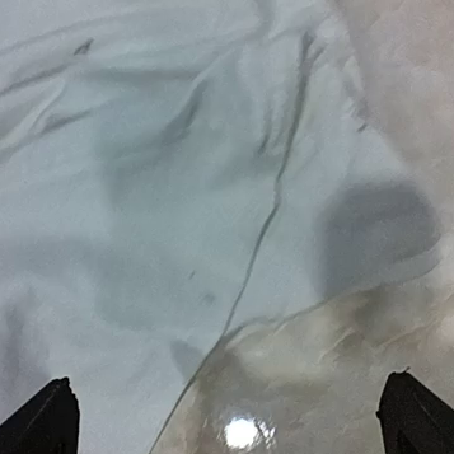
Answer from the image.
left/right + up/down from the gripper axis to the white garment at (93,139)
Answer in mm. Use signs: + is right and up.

-59, 26

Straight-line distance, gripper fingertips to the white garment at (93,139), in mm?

131

